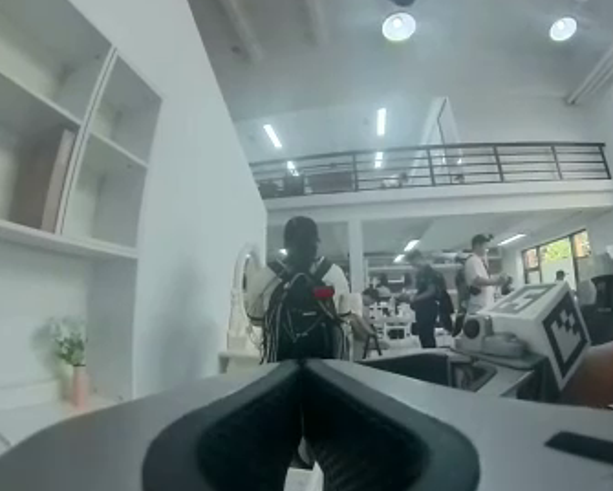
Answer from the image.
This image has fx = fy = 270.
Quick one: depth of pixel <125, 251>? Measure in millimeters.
Roughly 760 mm
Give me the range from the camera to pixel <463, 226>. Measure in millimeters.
Roughly 4551 mm
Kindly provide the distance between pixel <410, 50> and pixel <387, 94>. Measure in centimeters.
Roughly 94.4 cm
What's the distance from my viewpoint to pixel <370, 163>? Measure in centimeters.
Roughly 519.1 cm
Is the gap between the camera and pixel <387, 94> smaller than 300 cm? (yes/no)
No
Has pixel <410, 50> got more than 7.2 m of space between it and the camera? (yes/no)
No
